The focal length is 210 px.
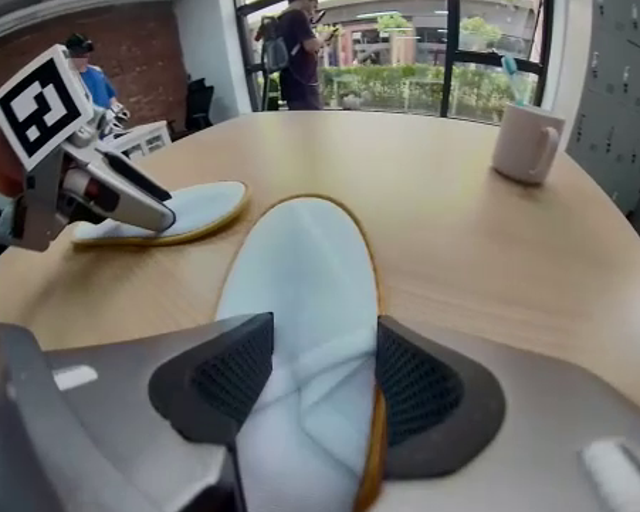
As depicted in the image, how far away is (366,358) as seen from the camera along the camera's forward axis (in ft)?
0.327

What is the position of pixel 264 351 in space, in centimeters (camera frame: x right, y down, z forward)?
(-2.6, 4.6, 10.0)

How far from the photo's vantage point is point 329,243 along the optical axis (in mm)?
131

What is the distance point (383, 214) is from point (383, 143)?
0.672 feet

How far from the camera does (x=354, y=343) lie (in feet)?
0.341

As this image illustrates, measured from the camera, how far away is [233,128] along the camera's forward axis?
523 millimetres

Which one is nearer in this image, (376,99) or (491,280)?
(491,280)

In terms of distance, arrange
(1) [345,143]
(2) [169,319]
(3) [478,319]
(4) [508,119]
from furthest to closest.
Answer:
(1) [345,143]
(4) [508,119]
(2) [169,319]
(3) [478,319]

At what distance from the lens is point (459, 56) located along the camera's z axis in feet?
3.717

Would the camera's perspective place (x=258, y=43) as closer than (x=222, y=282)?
No

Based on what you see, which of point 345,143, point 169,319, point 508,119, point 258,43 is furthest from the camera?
point 258,43

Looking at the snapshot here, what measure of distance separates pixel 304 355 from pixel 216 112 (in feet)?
11.697

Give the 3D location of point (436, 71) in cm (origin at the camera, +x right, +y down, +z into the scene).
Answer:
(110.7, -168.1, 137.0)

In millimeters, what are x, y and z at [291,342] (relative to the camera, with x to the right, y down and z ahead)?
(-15, 45, 110)

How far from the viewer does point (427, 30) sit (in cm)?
112.0

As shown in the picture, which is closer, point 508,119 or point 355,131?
point 508,119

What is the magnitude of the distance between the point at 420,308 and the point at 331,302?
54 mm

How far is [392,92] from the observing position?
1.720 metres

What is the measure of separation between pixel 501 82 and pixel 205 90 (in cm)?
324.4

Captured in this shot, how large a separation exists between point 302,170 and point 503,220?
0.239 meters

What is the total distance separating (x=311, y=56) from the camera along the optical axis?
3.458ft

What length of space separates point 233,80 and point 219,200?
9.895 feet

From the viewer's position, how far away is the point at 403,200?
0.655 ft
